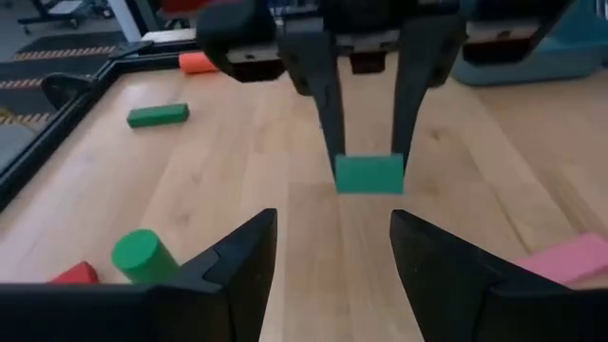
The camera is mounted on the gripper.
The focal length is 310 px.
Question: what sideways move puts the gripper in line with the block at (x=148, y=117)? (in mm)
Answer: 216 mm left.

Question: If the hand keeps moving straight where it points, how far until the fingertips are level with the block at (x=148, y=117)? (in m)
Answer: 0.302 m.

